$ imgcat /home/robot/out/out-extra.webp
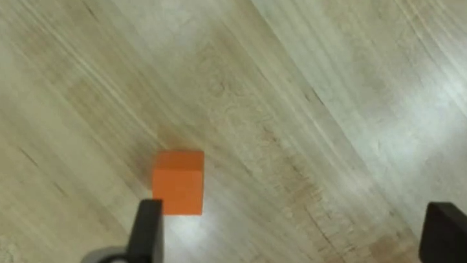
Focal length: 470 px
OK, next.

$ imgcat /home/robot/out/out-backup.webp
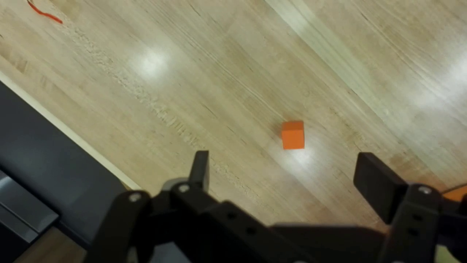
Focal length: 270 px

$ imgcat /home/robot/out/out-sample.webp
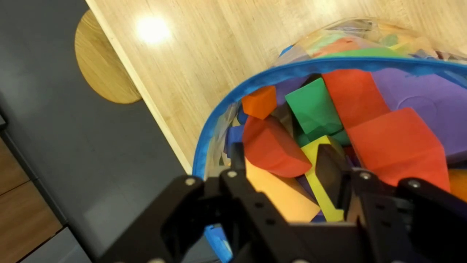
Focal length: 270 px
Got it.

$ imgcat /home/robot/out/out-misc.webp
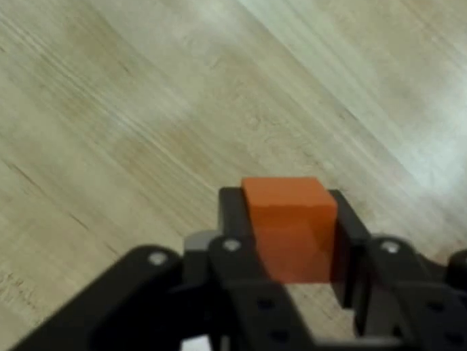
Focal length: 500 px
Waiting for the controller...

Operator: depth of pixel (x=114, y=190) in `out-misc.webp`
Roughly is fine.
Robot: Estimated at 27 centimetres.
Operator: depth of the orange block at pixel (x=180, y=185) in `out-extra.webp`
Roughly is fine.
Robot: It's roughly 24 centimetres from the lens.
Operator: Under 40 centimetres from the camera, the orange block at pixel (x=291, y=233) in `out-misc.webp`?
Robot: yes
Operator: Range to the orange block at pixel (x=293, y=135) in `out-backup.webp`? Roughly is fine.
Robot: Estimated at 32 centimetres.
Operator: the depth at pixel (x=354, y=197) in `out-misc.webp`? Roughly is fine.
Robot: Around 28 centimetres.
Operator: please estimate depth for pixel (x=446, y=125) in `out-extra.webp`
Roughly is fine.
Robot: 26 centimetres.
